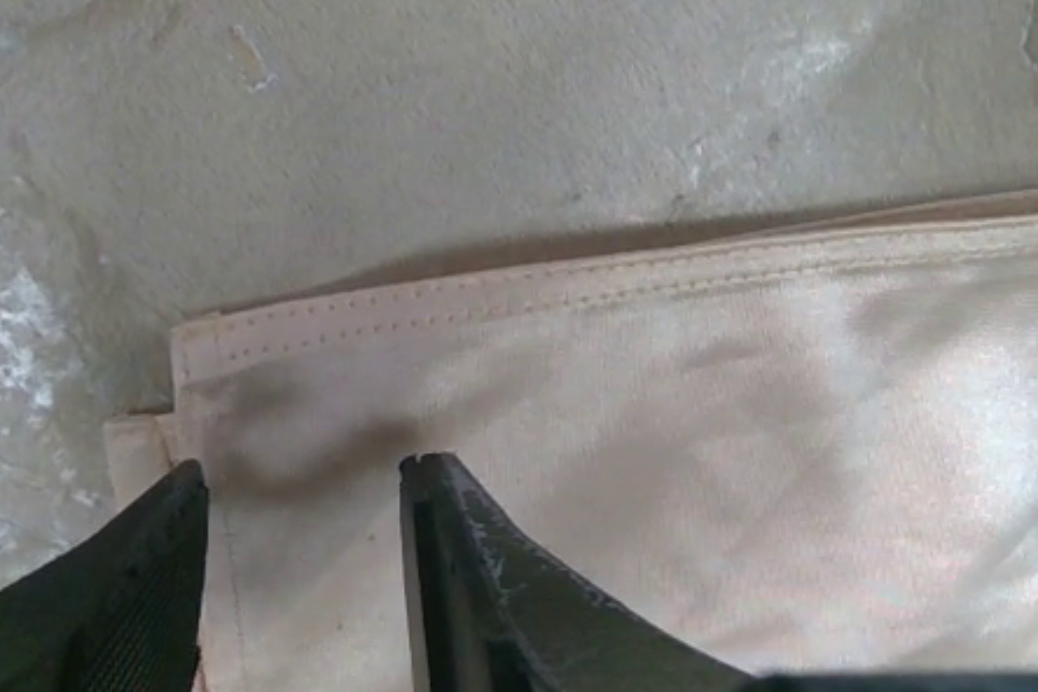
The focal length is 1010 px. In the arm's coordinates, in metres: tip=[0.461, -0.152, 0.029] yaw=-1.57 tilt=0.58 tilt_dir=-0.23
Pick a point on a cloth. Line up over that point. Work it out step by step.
Cloth: pixel (793, 421)
Where the gripper would land: (311, 440)
Error right in the image ≈ 0.085 m
Error up in the image ≈ -0.002 m
Image right, in the arm's axes = (cos(yaw), sin(yaw)) = (cos(-1.57), sin(-1.57)) = (0.001, -1.000)
Image up, in the arm's axes = (-sin(yaw), cos(yaw)) = (1.000, 0.001)
Move = error right × image right + error up × image up = 0.085 × (0.001, -1.000) + (-0.002) × (1.000, 0.001) = (-0.002, -0.085) m
Target = tip + move = (0.461, -0.152) + (-0.002, -0.085) = (0.459, -0.237) m
Length of the move = √((-0.002)² + (-0.085)²) = 0.085 m
Lined up before moving (within 0.02 m)? 0.085 ≥ 0.02, so no
